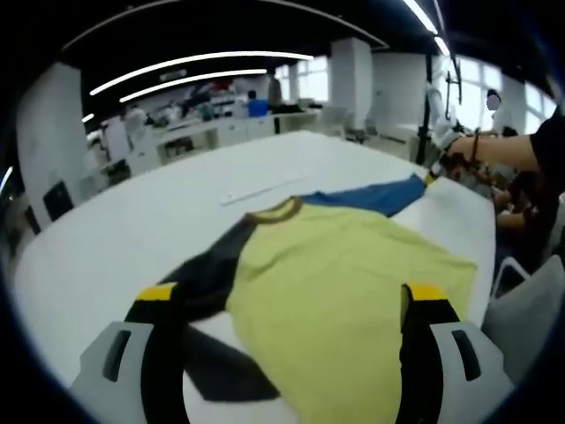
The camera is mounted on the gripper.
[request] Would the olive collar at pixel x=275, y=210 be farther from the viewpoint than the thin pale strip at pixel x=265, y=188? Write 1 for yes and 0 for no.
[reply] 0
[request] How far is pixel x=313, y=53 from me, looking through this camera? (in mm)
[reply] The estimated depth of pixel x=313, y=53 from the camera is 4292 millimetres.
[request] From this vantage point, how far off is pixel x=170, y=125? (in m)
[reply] Pixel x=170, y=125 appears at a camera distance of 4.178 metres.
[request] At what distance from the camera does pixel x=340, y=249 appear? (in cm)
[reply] In this image, the depth of pixel x=340, y=249 is roughly 30.2 centimetres.
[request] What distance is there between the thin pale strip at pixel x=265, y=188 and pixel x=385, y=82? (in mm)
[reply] A string stretched from the thin pale strip at pixel x=265, y=188 to pixel x=385, y=82 would measure 4916 millimetres.
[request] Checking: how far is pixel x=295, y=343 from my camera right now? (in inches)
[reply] The range from the camera to pixel x=295, y=343 is 7.0 inches.
